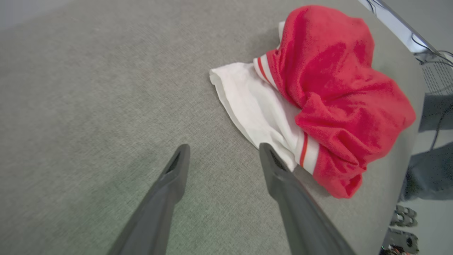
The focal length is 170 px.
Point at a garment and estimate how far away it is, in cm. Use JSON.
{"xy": [353, 115], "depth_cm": 15.3}
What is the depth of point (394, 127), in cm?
15.0
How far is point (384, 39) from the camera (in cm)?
34.0
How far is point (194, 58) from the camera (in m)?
0.194
